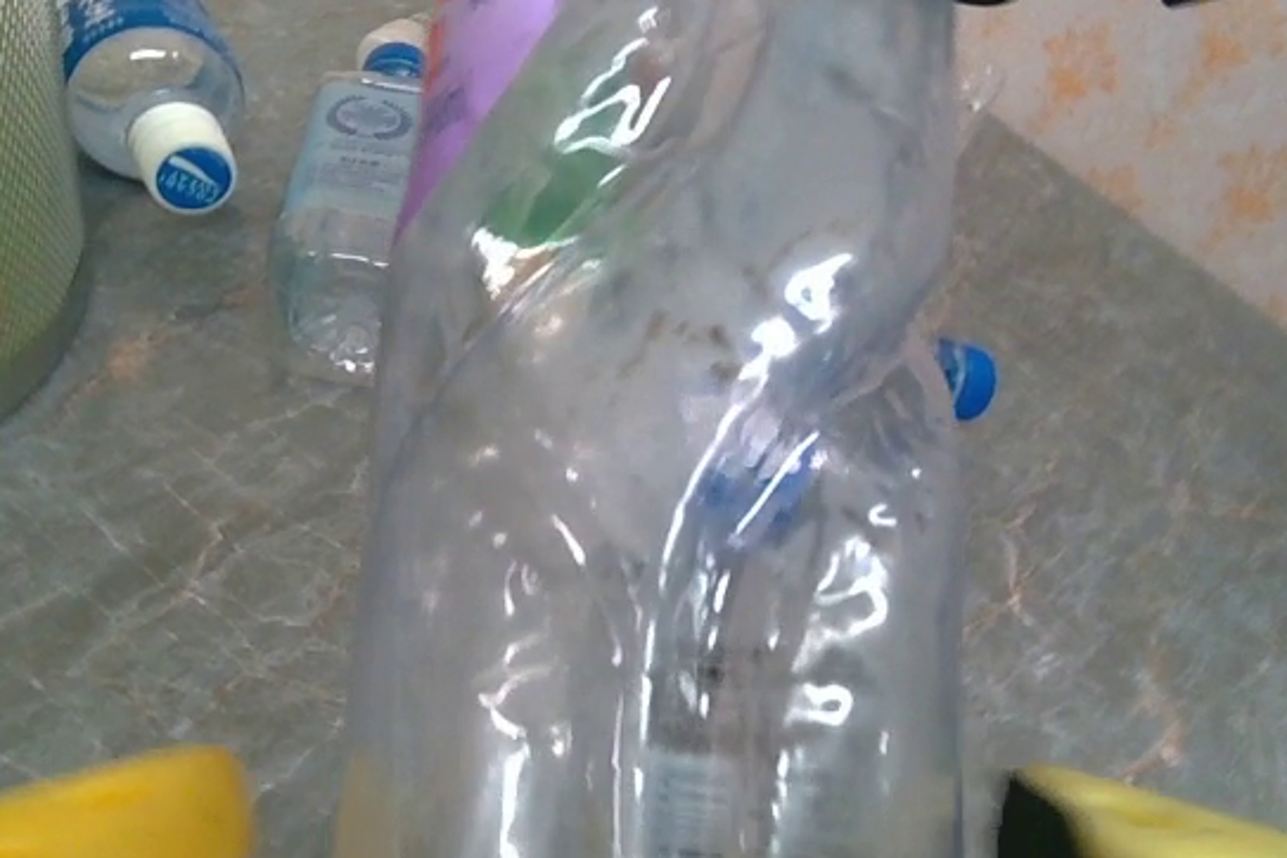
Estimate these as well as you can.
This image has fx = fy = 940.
Query: Would a gripper entering from the left border of the photo reach the bottle at pixel [150, 69] sooner than one entering from the right border?
Result: yes
Query: On which side should I place a label so it stays clear of the bottle at pixel [150, 69], right or left?
Result: right
